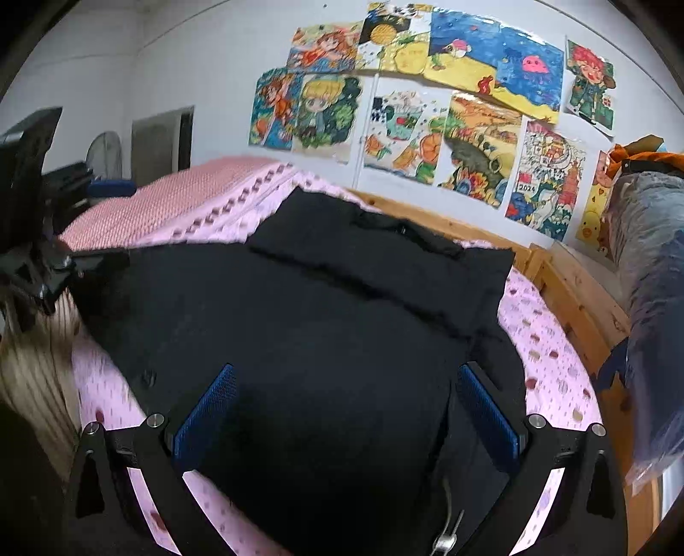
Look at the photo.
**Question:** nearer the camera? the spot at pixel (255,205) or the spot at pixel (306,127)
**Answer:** spot at pixel (255,205)

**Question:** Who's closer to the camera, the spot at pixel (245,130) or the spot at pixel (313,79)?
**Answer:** spot at pixel (313,79)

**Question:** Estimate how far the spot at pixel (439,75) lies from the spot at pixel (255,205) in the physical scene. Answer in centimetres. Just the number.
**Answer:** 75.0

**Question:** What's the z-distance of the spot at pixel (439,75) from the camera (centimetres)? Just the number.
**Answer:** 62.9

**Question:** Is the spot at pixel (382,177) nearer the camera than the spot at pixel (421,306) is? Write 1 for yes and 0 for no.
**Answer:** 0

